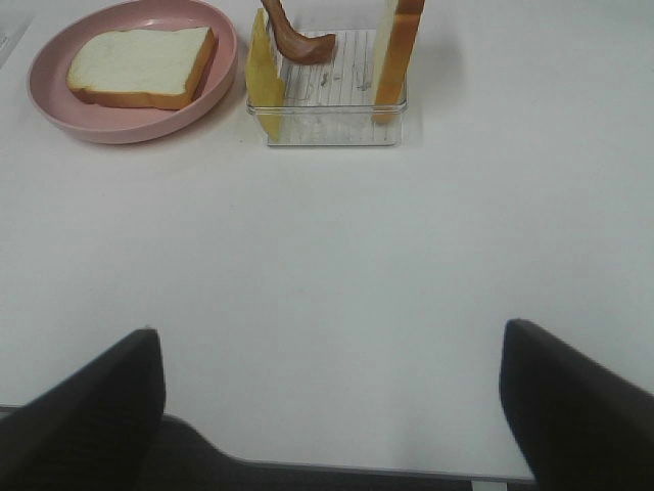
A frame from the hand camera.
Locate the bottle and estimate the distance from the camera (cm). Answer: not in the image
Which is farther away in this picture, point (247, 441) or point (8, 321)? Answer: point (8, 321)
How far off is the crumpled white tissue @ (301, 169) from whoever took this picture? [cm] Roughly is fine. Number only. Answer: no crumpled white tissue visible
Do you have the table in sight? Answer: yes
